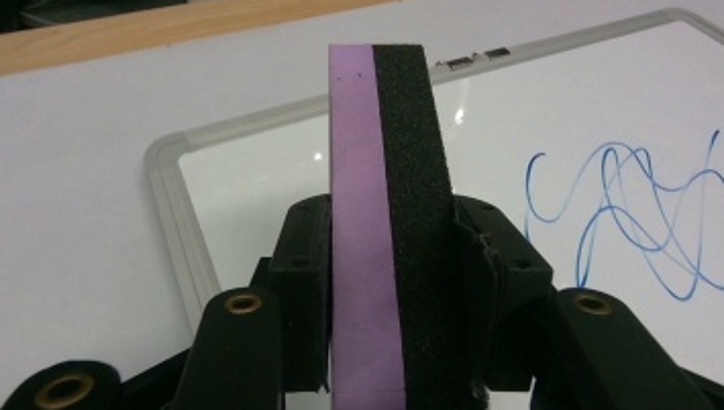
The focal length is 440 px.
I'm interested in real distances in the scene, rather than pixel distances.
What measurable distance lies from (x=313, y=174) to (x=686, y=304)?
197mm

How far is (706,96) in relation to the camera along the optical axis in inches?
12.63

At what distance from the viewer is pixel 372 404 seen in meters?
0.080

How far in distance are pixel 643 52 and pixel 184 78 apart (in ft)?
1.137

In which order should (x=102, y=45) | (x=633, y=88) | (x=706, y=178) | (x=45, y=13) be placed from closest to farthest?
(x=706, y=178) < (x=633, y=88) < (x=102, y=45) < (x=45, y=13)

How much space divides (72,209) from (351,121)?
0.190 meters

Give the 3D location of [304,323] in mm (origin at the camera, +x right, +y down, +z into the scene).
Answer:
(-10, 21, 77)

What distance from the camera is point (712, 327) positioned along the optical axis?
0.682ft

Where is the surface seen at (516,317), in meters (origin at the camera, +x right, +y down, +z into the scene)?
(0.027, 0.019, 0.077)

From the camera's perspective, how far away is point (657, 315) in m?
0.209

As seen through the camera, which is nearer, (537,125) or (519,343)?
(519,343)

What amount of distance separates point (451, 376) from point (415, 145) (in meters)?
0.060

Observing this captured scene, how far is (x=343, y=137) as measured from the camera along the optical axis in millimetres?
119

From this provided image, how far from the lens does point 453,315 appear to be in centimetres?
8.9

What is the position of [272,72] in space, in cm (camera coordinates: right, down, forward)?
(-6.5, -9.5, 31.8)

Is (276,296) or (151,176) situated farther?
(151,176)

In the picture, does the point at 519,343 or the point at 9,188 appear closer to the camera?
the point at 519,343

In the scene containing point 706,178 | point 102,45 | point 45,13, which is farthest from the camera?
point 45,13

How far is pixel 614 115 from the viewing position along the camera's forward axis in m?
0.299

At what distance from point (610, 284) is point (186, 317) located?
203 mm

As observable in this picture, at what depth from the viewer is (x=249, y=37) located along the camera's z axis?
1.131ft

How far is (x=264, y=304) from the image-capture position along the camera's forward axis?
0.071 metres

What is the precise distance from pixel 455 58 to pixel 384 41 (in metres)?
0.057
